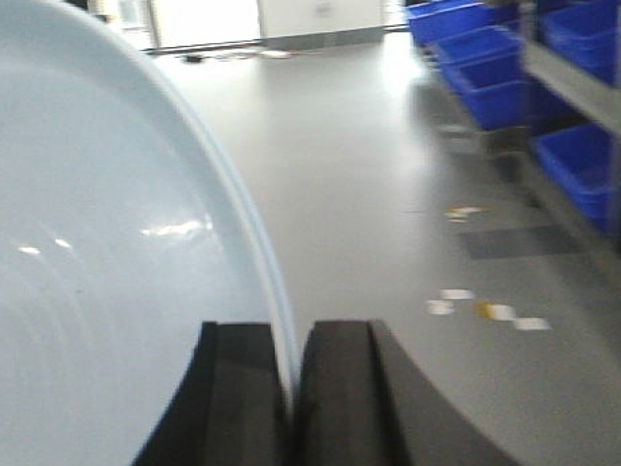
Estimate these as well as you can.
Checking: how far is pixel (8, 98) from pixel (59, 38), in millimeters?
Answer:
Approximately 26 millimeters.
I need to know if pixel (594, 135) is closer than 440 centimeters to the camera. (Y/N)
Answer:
Y.
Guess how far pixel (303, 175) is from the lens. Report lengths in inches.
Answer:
Roughly 110.4 inches.
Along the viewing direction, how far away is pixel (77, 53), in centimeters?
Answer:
15.4 centimeters, roughly.
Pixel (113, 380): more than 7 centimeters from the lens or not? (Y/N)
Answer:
Y.
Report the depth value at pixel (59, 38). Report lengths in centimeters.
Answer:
Pixel (59, 38) sits about 15.3 centimeters away.
